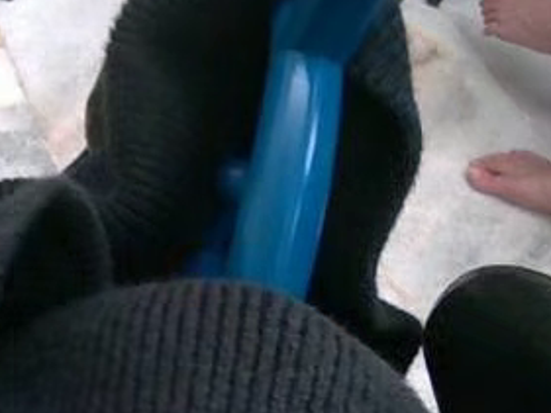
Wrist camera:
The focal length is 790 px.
Taking depth into account, what's the distance between the spot at pixel x=544, y=351 and the spot at pixel x=485, y=89?
The distance separating the spot at pixel x=544, y=351 and the spot at pixel x=485, y=89 is roughly 1147 mm.
please estimate depth for the spot at pixel x=534, y=365
Relative to the camera, the spot at pixel x=534, y=365 sits at a depth of 80 mm.
What depth would a depth sensor at the camera report for the spot at pixel x=477, y=243?
The camera is separated from the spot at pixel x=477, y=243 by 1037 mm.
What depth does the camera see the spot at pixel x=550, y=370 at?
Looking through the camera, the spot at pixel x=550, y=370 is about 78 mm away.
distance camera the spot at pixel x=379, y=382
The range from the camera to the spot at pixel x=379, y=382 is 71 mm.
i need the depth for the spot at pixel x=544, y=351
The estimated depth of the spot at pixel x=544, y=351 from the camera is 80 mm.
How far away from the viewer does the spot at pixel x=485, y=89 sit?
From the lens, the spot at pixel x=485, y=89 is about 1182 mm away.
